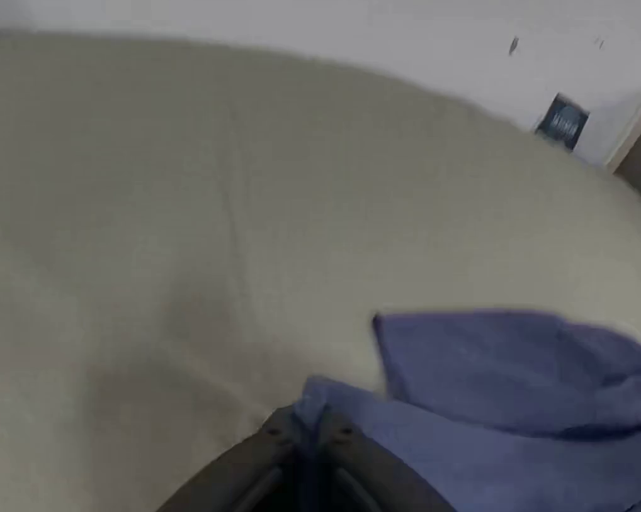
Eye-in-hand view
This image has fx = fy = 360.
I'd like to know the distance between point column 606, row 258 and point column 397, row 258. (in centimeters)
roughly 43.7cm

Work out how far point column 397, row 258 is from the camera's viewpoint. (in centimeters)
32.6cm from the camera.

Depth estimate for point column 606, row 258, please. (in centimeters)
Roughly 47.7cm from the viewpoint.

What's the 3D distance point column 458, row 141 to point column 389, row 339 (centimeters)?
I get 46.5cm.

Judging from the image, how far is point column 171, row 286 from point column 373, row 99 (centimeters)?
It comes to 51.9cm.

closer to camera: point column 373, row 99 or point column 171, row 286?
Point column 171, row 286, it seems.

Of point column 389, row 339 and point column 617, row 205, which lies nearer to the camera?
Looks like point column 389, row 339.

